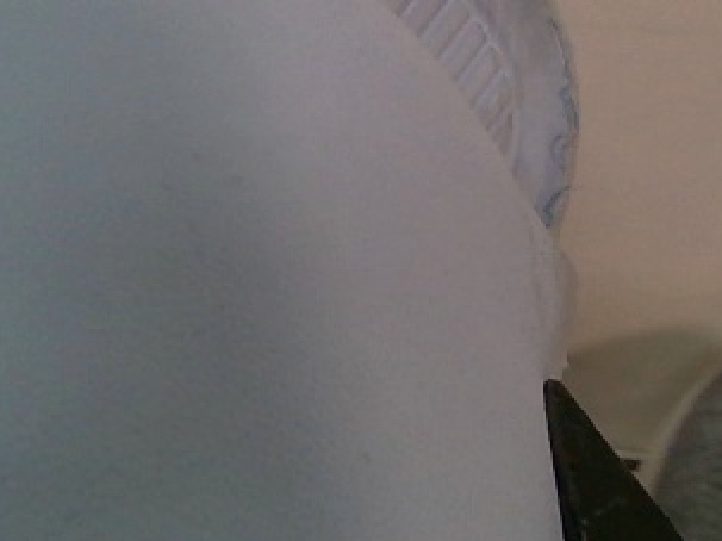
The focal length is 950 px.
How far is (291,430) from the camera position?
69mm

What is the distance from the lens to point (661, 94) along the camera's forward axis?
261 millimetres

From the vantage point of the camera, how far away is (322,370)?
71mm

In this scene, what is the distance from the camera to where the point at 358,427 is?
0.234 feet

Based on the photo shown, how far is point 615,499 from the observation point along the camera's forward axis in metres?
0.08

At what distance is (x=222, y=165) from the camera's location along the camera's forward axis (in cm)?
7.3

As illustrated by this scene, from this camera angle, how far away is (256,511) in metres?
0.07

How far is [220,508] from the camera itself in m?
0.07
